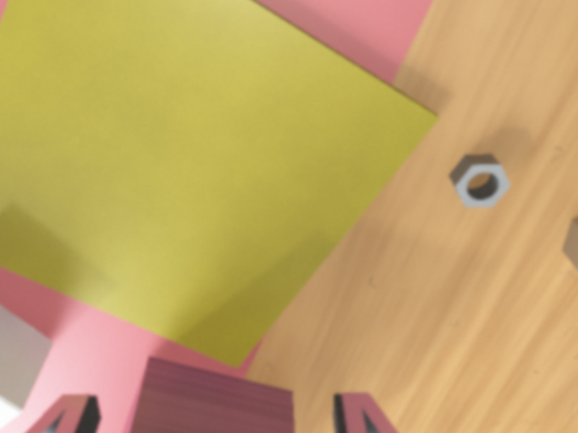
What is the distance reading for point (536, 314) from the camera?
185 mm

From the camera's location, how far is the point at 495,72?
5.57 inches

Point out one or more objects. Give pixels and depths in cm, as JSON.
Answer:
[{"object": "tile", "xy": [162, 138], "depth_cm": 14.4}, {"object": "nut", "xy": [487, 189], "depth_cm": 15.6}]

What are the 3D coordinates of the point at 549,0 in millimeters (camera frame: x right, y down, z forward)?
(62, -52, 133)

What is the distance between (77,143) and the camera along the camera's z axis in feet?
0.470

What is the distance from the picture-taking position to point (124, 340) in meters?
0.184

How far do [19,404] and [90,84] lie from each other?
0.093m

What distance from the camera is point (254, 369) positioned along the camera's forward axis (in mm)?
194

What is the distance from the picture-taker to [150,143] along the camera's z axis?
0.144 meters

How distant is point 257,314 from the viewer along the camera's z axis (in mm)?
176

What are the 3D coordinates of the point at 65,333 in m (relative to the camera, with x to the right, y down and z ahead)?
(-0.072, 0.037, 0.182)

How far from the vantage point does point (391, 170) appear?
0.151 metres

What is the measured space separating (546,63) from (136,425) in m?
0.149
